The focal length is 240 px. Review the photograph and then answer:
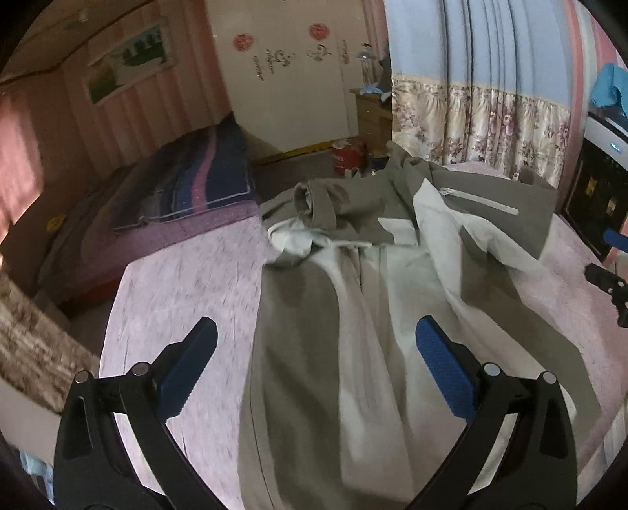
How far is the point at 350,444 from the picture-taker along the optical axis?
0.134 m

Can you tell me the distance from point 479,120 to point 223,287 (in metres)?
0.786

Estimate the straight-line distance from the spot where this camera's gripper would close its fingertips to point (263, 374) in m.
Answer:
0.078

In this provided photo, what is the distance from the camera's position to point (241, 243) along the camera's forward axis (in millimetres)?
435

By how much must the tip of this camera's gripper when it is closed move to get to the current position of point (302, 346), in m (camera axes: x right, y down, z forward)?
(-0.010, 0.043, 0.059)

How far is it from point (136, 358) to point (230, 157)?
136.8 cm

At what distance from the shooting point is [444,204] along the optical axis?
319 mm

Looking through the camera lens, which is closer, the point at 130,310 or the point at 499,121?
the point at 130,310

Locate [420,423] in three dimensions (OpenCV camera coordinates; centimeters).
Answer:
(9.8, 15.8, 16.5)

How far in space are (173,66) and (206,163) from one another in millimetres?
1902

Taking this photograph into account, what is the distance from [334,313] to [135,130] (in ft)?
11.074

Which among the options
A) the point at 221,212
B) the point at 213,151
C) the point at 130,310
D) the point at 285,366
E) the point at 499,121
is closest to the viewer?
the point at 285,366

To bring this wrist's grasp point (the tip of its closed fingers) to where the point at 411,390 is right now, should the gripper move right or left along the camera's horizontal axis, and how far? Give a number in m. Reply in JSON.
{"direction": "right", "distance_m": 0.094}

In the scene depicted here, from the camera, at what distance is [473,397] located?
5.3cm

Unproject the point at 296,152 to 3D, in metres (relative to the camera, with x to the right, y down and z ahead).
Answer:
(-0.204, -1.115, 2.550)

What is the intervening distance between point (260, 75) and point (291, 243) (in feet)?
7.825

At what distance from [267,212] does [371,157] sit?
6.101ft

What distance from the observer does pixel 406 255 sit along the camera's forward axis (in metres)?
0.327

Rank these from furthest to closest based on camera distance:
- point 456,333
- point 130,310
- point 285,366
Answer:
point 130,310 > point 456,333 > point 285,366

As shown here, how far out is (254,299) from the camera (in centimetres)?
34.1

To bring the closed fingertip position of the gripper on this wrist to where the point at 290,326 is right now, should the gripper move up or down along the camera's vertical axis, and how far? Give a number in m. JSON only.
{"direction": "down", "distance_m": 0.029}

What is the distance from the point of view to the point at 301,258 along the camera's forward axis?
0.300m

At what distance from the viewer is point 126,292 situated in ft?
1.275

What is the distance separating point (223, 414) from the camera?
0.218 meters

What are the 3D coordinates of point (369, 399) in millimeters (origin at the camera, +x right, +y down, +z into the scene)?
(45, 120, 166)

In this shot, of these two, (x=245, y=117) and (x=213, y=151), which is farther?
(x=245, y=117)
